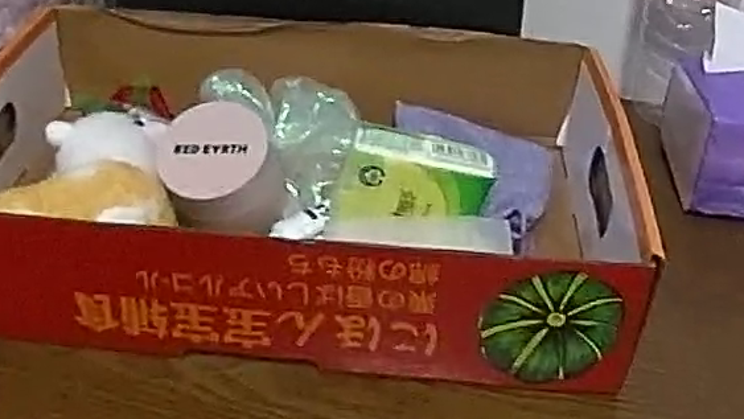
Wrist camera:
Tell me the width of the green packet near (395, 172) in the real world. 4 cm
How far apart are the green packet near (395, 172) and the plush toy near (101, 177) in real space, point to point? 13 cm
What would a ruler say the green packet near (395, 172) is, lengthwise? 7 cm
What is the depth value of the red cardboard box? 39 cm
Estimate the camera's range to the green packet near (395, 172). 42 cm
